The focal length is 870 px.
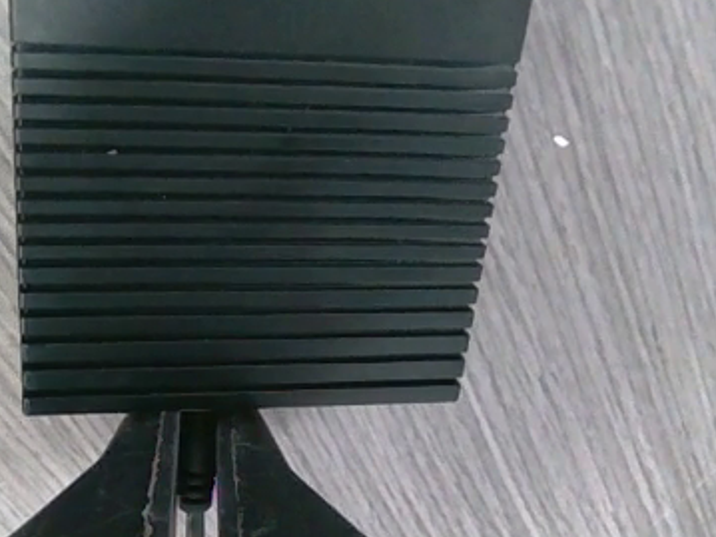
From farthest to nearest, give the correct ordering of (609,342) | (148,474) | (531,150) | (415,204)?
(609,342), (531,150), (415,204), (148,474)

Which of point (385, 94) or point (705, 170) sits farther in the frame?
point (705, 170)

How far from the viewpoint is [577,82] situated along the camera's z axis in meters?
0.15

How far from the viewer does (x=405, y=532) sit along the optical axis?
0.18 metres

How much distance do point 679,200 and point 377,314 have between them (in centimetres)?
7.5

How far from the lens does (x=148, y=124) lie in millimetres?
106

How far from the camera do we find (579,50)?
0.15 metres

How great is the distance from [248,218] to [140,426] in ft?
0.11

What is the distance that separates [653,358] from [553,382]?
0.02 meters

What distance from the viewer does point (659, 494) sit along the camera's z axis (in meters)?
0.20

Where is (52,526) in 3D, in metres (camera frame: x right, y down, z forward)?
(-0.031, 0.026, 0.082)

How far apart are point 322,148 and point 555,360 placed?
0.08m

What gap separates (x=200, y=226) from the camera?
11.1 centimetres

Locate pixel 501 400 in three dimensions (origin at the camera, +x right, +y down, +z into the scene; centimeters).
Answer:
(2.7, 2.6, 17.5)

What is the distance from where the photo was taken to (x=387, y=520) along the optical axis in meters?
0.18

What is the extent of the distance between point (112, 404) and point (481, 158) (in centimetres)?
6.0

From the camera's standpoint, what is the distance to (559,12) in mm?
148

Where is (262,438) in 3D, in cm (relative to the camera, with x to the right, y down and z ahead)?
(-1.3, 2.3, 11.8)

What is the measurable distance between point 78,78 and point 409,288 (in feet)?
0.17

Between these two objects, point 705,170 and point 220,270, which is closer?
point 220,270

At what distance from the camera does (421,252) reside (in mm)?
122

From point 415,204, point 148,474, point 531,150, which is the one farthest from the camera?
point 531,150

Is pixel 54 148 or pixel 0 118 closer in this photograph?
pixel 54 148
